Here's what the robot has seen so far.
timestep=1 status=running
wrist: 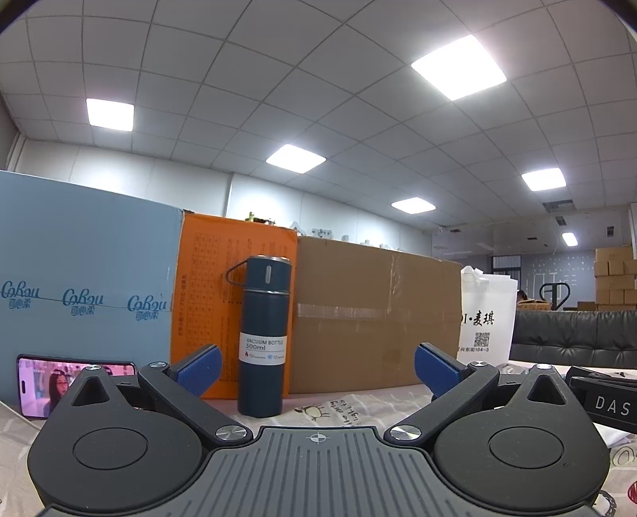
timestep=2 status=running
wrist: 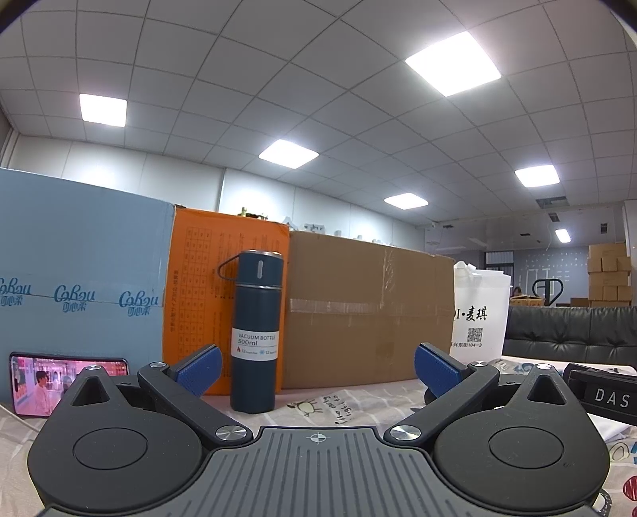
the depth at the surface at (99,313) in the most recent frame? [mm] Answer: The scene depth at the surface at (99,313) in the most recent frame is 279 mm.
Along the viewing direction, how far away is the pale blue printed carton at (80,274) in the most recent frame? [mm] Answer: Seen from the camera, the pale blue printed carton at (80,274) in the most recent frame lies at a depth of 261 mm.
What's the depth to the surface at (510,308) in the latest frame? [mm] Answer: Measured from the camera, the surface at (510,308) in the latest frame is 1619 mm away.
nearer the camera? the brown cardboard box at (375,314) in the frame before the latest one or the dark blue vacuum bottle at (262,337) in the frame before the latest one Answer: Looking at the brown cardboard box at (375,314) in the frame before the latest one and the dark blue vacuum bottle at (262,337) in the frame before the latest one, the camera sits closer to the dark blue vacuum bottle.
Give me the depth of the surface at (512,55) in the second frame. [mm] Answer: From where the picture was taken, the surface at (512,55) in the second frame is about 1349 mm away.
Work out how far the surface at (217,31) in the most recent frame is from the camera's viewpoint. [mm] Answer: The camera sees the surface at (217,31) in the most recent frame at a depth of 1490 mm.
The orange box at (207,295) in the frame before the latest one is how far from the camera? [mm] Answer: The distance between the lens and the orange box at (207,295) in the frame before the latest one is 425 mm.
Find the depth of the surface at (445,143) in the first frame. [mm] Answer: From the look of it, the surface at (445,143) in the first frame is 2812 mm from the camera.
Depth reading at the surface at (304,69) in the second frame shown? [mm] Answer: The depth of the surface at (304,69) in the second frame shown is 1982 mm.
